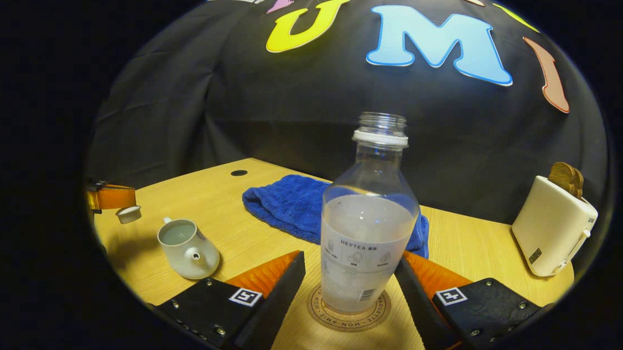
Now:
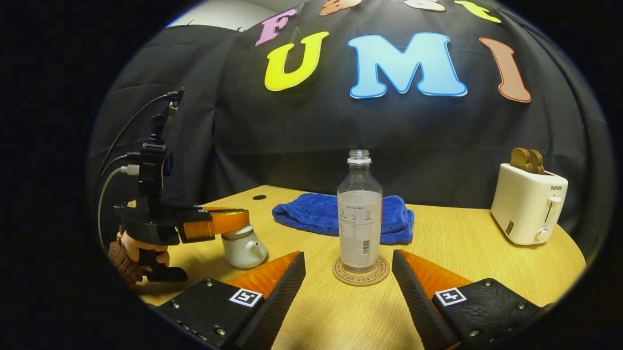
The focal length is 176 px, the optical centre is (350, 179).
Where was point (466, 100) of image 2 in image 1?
[509, 92]
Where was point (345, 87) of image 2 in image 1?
[360, 51]
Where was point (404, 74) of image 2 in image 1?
[439, 48]
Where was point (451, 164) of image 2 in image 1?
[479, 164]
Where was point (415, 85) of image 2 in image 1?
[451, 62]
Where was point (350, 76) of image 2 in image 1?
[369, 40]
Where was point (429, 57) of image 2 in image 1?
[470, 38]
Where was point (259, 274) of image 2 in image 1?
on the gripper
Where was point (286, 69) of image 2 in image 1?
[293, 31]
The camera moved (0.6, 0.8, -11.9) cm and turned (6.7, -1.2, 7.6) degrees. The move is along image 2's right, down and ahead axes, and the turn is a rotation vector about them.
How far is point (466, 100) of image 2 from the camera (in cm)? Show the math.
Match in image 1: (509, 92)
Lens distortion: too large to triangulate
Depth: about 35.4 cm
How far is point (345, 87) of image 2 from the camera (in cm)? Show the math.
Match in image 1: (360, 51)
Lens distortion: too large to triangulate
Depth: about 47.8 cm
